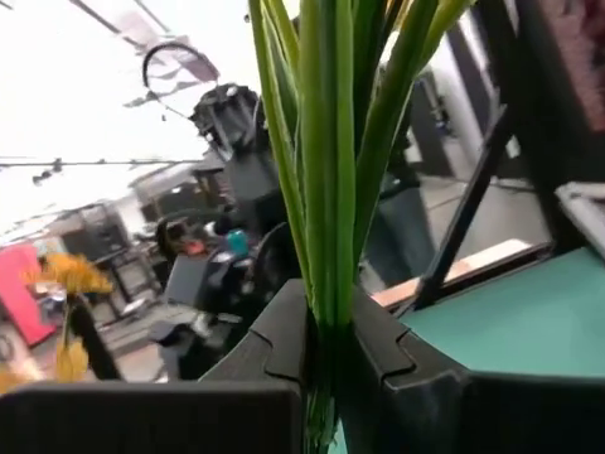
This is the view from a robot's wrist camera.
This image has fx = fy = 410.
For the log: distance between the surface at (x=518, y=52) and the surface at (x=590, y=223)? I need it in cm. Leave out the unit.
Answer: 23.6
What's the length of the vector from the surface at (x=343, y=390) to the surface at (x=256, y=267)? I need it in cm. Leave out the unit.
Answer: 21.0
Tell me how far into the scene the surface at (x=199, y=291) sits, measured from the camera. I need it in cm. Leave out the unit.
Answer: 27.6
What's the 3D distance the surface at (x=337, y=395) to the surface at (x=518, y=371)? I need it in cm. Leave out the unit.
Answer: 39.5
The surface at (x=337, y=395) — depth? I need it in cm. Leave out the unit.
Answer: 8.5
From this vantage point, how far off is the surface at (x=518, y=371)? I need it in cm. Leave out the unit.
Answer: 40.6
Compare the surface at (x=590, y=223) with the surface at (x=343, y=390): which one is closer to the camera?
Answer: surface at (x=343, y=390)
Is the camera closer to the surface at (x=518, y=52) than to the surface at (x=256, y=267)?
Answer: No
